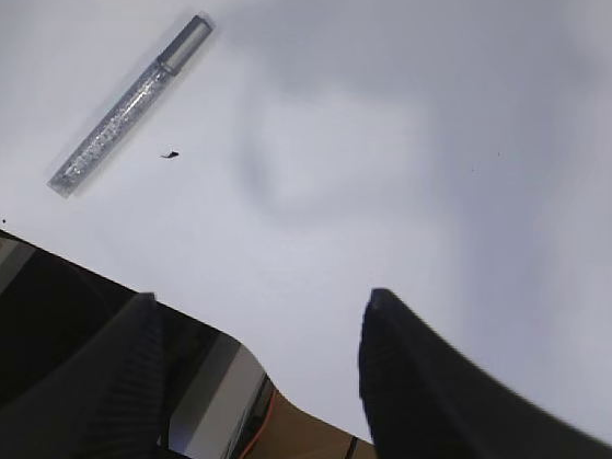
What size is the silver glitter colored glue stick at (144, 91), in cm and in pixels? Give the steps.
Real size ≈ 13.0 cm
Edges: (57, 192), (207, 20)
Apparent size = √((207 - 57)² + (192 - 20)²) = 228 px
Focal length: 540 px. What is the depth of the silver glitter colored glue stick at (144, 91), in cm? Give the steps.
Distance from the camera = focal length · real size / apparent size = 540 · 13.0 / 228 = 30.8 cm
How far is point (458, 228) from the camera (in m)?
0.298
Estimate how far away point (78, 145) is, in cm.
31.5
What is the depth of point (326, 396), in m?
0.326
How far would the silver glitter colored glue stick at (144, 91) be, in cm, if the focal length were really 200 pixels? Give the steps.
Distance from the camera = focal length · real size / apparent size = 200 · 13.0 / 228 = 11.4 cm
